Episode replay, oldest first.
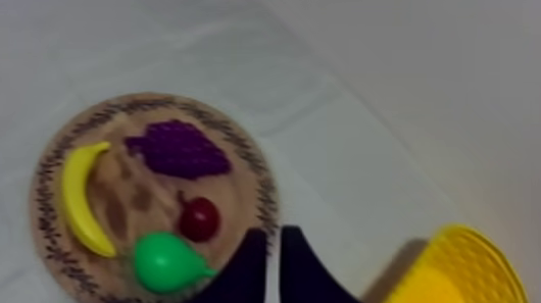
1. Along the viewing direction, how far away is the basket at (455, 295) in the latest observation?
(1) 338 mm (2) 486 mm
2
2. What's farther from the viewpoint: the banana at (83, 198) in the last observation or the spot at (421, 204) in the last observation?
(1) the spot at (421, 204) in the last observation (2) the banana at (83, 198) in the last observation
1
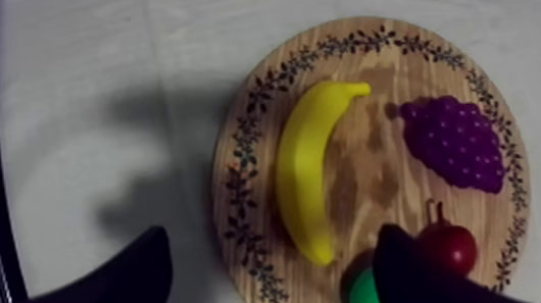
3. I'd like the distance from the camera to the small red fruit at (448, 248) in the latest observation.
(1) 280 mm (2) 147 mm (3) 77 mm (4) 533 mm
1
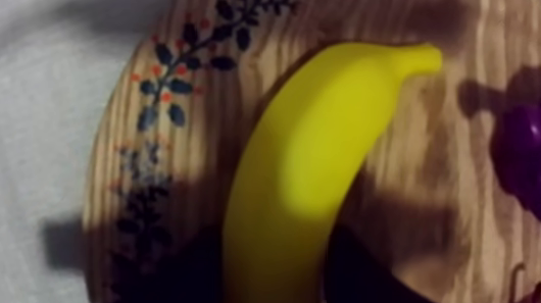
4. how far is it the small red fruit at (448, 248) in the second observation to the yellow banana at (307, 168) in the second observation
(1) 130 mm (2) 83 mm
1
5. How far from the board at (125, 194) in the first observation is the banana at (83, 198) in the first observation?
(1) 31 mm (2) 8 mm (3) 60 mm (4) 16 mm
3
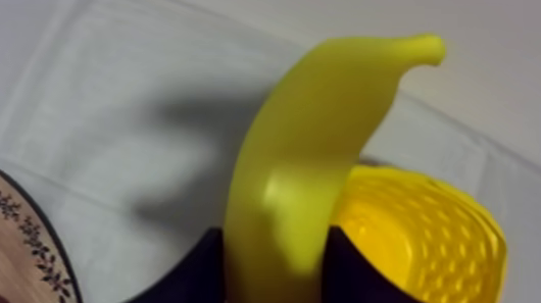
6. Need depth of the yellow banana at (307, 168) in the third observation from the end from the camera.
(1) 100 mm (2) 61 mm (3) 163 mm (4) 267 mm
4
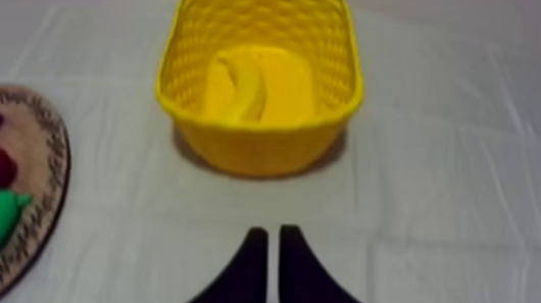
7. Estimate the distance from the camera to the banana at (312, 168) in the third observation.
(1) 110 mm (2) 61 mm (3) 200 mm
1
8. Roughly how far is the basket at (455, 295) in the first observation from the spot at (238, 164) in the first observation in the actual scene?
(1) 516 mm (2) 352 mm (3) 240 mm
2
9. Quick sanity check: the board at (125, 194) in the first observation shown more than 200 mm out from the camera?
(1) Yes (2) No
1
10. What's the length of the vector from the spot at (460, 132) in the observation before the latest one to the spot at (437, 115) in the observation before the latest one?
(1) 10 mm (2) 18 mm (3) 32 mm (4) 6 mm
3
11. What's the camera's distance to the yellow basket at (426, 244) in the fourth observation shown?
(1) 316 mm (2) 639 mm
1
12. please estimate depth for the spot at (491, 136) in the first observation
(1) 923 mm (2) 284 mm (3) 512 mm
3
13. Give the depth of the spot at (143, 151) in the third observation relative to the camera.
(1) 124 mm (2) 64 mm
1
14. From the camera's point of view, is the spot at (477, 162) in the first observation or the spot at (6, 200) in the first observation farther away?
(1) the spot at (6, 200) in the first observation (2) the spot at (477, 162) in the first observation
2
